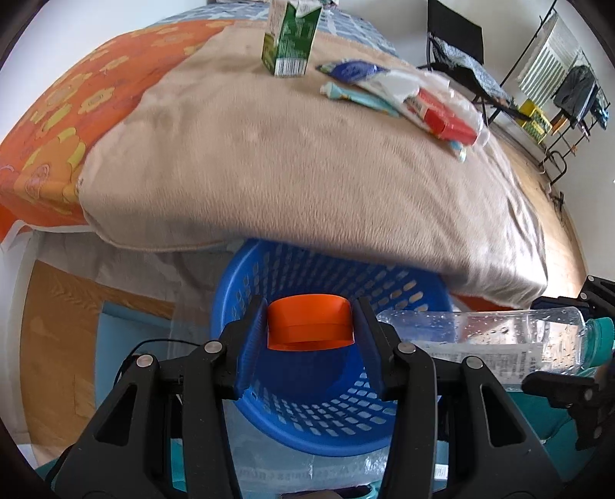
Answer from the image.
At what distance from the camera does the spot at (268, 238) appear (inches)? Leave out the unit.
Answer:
7
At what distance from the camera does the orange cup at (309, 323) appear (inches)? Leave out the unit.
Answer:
4
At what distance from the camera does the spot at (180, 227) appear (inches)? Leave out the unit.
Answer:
6
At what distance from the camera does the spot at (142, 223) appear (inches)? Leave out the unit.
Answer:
6
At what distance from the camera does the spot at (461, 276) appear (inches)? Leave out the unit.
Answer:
8
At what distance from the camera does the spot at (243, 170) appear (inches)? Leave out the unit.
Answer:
7
